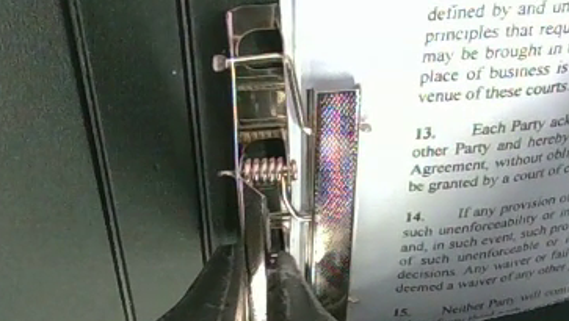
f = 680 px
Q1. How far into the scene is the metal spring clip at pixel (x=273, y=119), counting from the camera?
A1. 14.1 centimetres

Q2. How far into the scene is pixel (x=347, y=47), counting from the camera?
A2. 13.6 centimetres

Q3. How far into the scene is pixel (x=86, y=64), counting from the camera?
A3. 12.8 centimetres

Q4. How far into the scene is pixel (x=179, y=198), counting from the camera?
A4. 14.7 centimetres

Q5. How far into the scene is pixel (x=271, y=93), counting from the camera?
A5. 13.8 centimetres

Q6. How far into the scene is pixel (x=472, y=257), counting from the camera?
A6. 17.2 centimetres

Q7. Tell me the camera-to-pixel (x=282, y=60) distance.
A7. 13.4 centimetres

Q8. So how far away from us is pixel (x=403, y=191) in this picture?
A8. 15.8 centimetres

